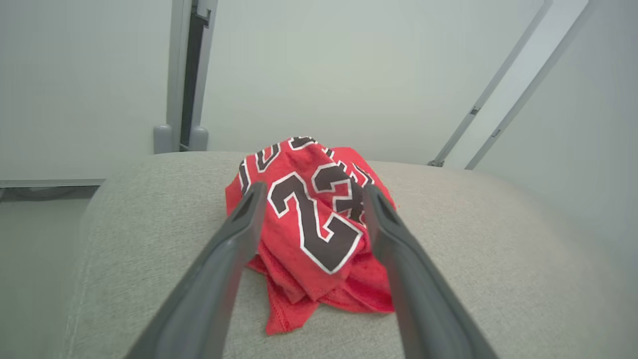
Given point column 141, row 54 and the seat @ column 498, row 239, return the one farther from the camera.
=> point column 141, row 54
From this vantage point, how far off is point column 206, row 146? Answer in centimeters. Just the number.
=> 63.0
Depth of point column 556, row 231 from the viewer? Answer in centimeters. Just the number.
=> 49.1
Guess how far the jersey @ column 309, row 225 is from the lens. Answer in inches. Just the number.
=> 7.1
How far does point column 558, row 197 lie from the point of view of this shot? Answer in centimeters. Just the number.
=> 83.6
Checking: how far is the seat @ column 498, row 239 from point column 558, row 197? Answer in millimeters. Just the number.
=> 744
